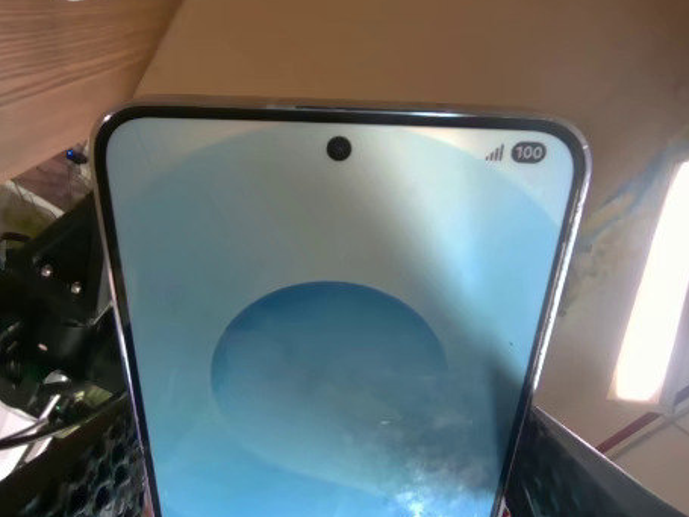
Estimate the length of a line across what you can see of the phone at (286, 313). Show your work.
True size ≈ 7.0 cm
Edge pixels: (117, 313), (553, 313)
Size in the image = 553 − 117 = 436 px
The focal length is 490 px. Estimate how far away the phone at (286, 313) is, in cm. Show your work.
Distance = focal length × true size ÷ size in the image = 490 × 7.0 ÷ 436 = 7.9 cm
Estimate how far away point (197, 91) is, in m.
0.856
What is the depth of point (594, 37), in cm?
74.5
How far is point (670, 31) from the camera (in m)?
0.732
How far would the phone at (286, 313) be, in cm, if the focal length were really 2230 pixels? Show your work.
Distance = focal length × true size ÷ size in the image = 2230 × 7.0 ÷ 436 = 35.8 cm
